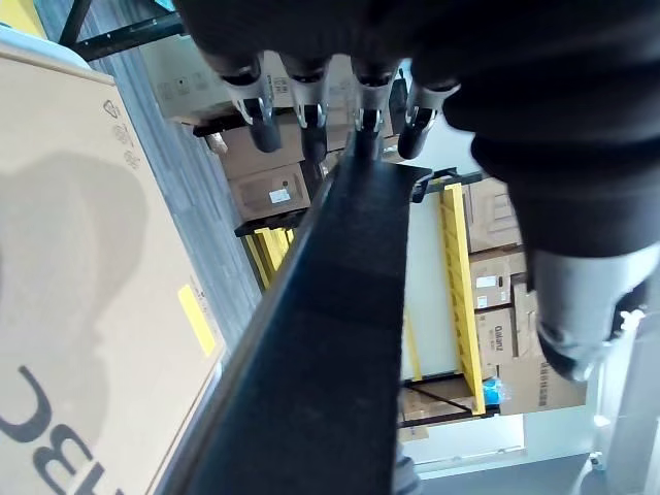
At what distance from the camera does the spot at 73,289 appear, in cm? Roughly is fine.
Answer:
Approximately 25 cm.
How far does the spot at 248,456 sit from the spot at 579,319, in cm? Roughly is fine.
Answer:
Approximately 7 cm.
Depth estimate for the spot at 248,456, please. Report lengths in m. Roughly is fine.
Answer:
Approximately 0.06 m.
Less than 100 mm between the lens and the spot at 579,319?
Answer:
Yes.
